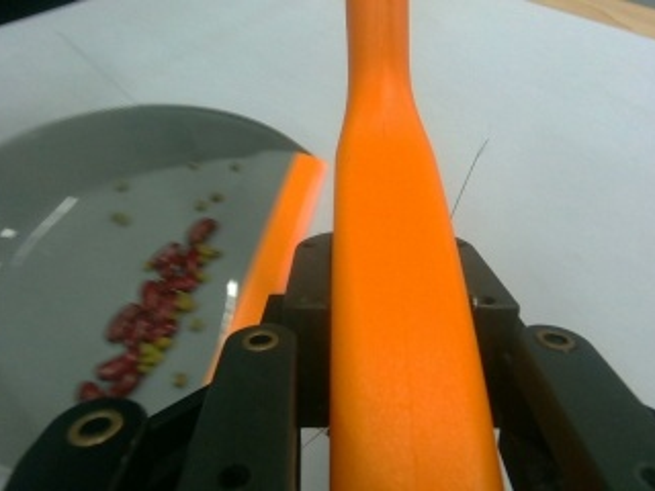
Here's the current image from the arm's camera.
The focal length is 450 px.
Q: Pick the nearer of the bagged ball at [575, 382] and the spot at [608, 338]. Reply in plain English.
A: I don't see the bagged ball anywhere in the frame.
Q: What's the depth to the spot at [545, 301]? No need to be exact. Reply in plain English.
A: Roughly 7 inches from the viewpoint.
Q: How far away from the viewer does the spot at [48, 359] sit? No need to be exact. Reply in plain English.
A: That's 7 inches.
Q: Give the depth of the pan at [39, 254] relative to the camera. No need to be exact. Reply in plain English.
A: About 9 inches.
